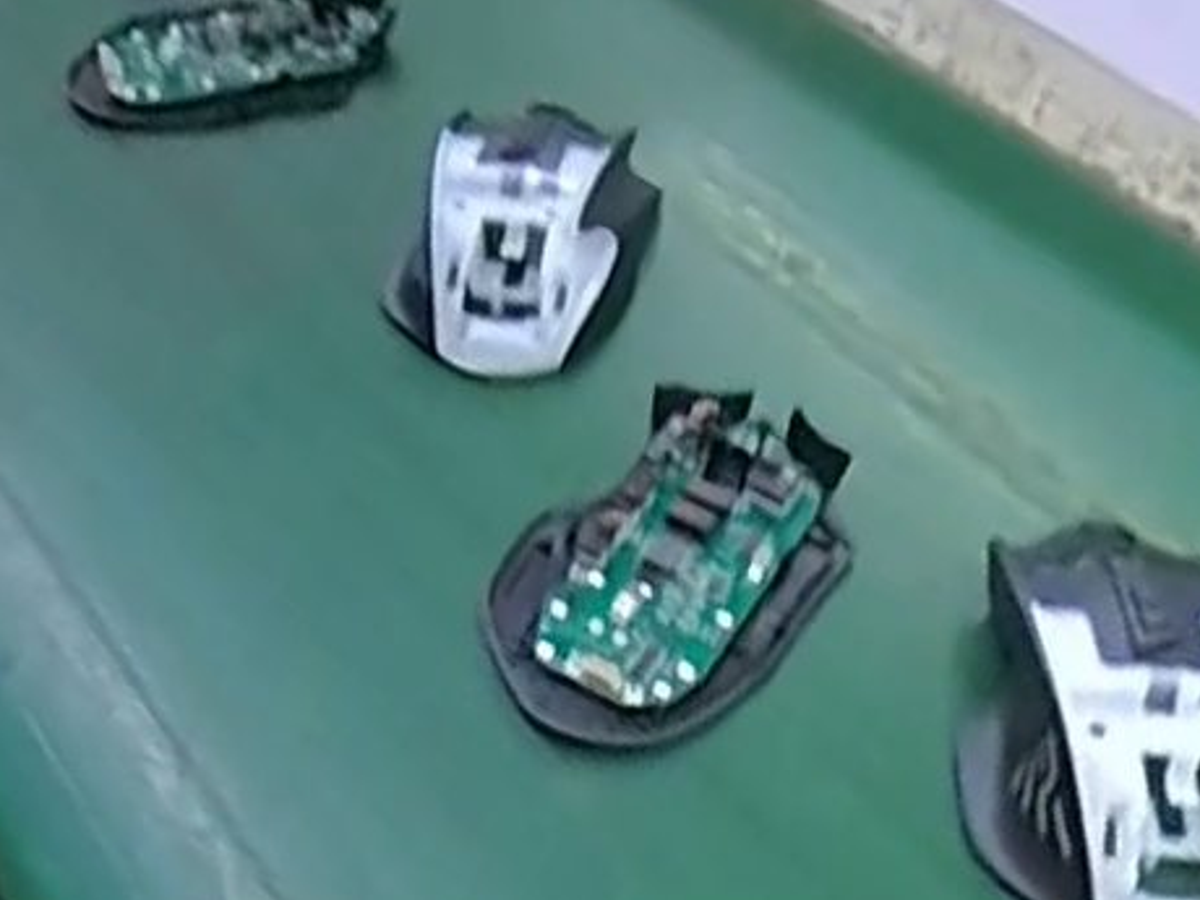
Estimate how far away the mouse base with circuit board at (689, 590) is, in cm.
43.4
